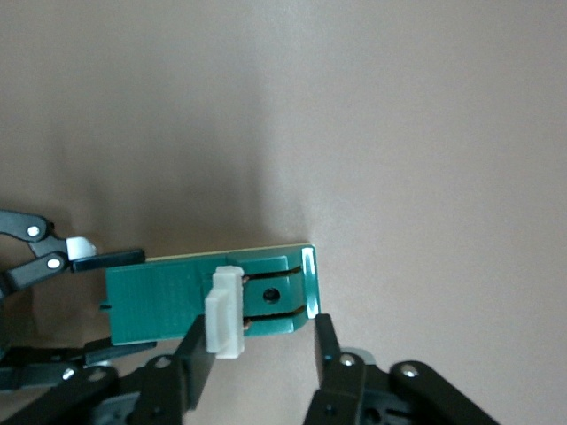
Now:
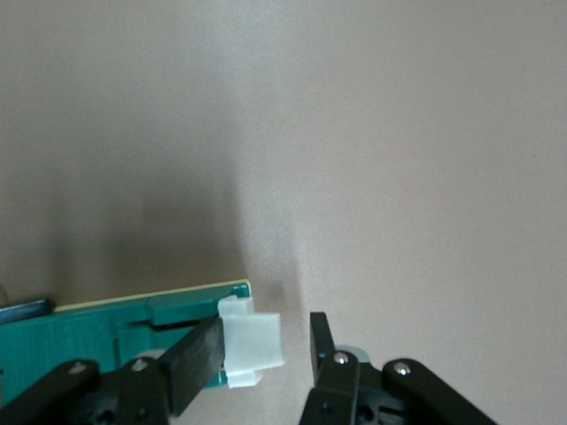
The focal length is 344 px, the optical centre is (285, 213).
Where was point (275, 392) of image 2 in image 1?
hidden
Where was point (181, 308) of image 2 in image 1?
[259, 262]
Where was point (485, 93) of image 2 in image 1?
[553, 69]
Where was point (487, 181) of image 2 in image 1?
[547, 160]
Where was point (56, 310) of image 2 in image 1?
[147, 259]
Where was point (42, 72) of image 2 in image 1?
[133, 49]
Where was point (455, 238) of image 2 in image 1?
[509, 214]
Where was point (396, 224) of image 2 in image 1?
[451, 198]
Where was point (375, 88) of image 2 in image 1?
[438, 64]
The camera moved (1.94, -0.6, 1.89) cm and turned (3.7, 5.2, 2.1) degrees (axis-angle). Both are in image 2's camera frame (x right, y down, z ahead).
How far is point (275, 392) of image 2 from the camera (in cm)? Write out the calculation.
In image 1: hidden, so can't triangulate
Estimated depth ≈ 20.6 cm
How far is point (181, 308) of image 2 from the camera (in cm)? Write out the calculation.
In image 1: (259, 262)
Lens distortion: small
Without the rotation = (259, 262) rotated by (-3.7, -5.2, -2.1) degrees = (229, 287)
Shift in x = 229 − 181 = 48 px
Pixels from centre = 229 − 285 = -56 px
Depth = (focal length × move right − pixels from centre × move ahead) / shift = (344 × 1.94 − (-56) × 1.89) / 48 = (667.36 − (-105.84)) / 48 = 773.2 / 48 = 16.1 cm
